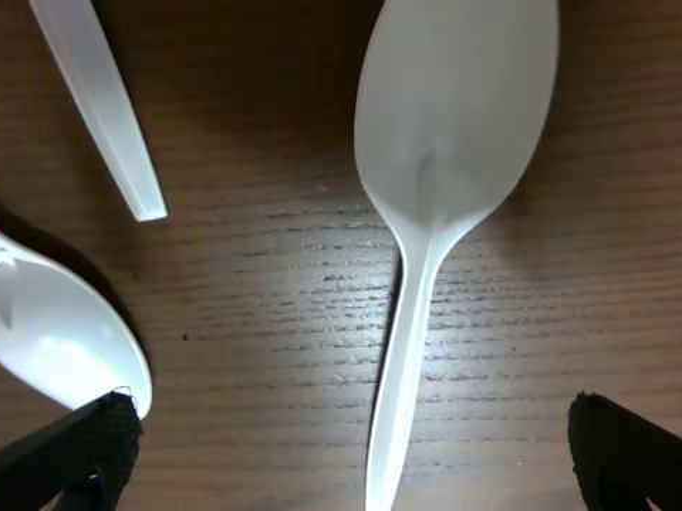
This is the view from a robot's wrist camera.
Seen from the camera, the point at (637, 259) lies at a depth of 0.11 m.
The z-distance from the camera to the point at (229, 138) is 0.10 m.
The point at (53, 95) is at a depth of 0.10 m.
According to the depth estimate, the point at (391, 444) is 0.14 m from the camera.
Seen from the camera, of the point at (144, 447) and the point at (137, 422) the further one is the point at (144, 447).
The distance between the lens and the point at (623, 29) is 0.09 m.
